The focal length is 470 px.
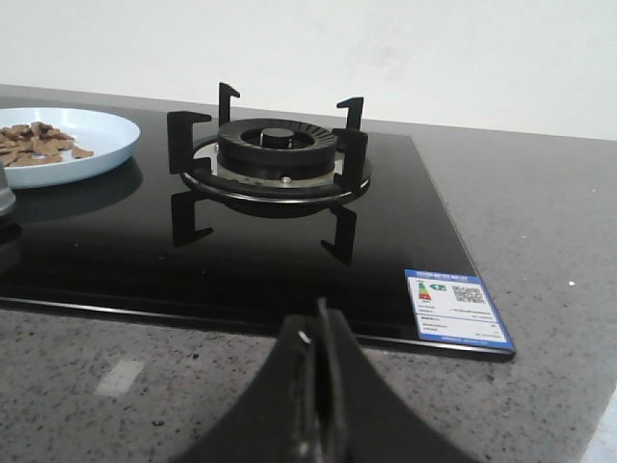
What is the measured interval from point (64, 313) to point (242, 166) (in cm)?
19.5

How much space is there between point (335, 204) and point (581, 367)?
202 mm

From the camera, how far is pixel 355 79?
68.5cm

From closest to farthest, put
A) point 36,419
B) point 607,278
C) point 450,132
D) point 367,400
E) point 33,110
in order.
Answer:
point 367,400 → point 36,419 → point 607,278 → point 33,110 → point 450,132

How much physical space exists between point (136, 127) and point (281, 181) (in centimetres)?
16.6

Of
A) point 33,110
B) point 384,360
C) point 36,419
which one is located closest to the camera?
point 36,419

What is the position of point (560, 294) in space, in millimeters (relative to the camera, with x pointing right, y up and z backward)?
(159, -46, -298)

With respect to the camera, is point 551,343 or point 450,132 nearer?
point 551,343

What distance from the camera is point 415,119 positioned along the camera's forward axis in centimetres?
70.3

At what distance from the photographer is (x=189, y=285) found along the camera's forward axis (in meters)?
0.265

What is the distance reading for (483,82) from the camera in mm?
674

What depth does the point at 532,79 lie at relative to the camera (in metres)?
0.667

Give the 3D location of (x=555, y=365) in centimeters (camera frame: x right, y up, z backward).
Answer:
(12.4, -7.2, -23.7)

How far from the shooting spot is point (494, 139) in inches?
25.28

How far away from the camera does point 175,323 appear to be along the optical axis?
0.788 ft

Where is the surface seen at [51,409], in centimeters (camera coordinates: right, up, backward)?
(-10.1, -7.5, -19.0)

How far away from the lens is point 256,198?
0.369m

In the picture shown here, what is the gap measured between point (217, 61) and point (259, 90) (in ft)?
0.236

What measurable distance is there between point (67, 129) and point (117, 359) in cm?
35.6

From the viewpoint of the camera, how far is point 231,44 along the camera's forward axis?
2.222ft

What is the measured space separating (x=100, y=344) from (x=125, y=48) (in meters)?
0.580

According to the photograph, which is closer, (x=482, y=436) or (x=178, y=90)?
(x=482, y=436)

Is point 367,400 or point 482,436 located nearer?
point 367,400
